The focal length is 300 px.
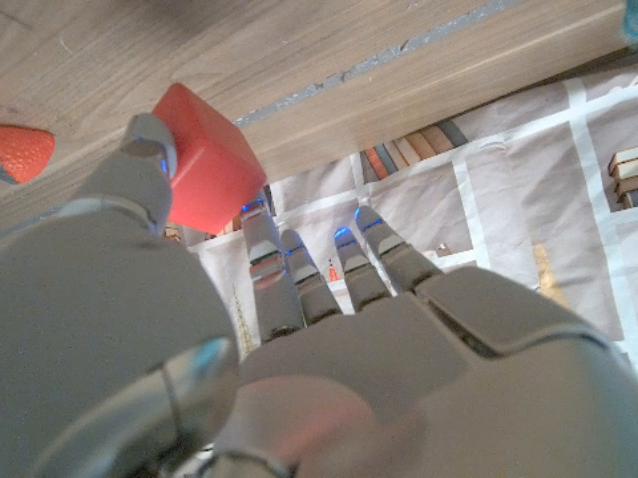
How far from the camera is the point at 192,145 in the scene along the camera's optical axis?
122 mm

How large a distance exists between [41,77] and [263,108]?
16.9cm

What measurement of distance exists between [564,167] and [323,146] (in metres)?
0.344

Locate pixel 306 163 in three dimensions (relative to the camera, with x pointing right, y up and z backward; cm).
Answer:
(-2.3, 12.3, -53.7)

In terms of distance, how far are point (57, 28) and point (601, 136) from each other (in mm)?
575

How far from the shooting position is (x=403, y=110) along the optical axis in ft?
1.333

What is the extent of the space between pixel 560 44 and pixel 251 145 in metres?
0.369

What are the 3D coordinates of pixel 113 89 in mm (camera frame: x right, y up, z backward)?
(-156, 104, -229)

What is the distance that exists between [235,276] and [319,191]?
0.257m

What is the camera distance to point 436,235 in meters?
0.482

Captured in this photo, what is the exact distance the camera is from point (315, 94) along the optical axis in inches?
12.24

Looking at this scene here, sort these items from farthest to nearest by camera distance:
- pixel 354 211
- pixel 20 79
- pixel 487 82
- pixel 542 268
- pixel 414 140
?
pixel 354 211, pixel 414 140, pixel 542 268, pixel 487 82, pixel 20 79

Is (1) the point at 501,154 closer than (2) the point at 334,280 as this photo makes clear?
Yes

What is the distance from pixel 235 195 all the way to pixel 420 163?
410 millimetres

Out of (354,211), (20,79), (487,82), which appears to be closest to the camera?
(20,79)

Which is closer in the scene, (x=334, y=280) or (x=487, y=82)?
(x=487, y=82)

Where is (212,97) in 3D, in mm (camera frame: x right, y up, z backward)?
(-96, 117, -271)

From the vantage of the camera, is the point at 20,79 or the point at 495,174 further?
the point at 495,174

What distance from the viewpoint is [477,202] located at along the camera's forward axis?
45.8 centimetres

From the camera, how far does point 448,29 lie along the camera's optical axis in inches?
10.22

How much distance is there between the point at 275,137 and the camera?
39.2 centimetres

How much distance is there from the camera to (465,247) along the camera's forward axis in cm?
46.7

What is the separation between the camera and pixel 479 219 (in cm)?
45.8
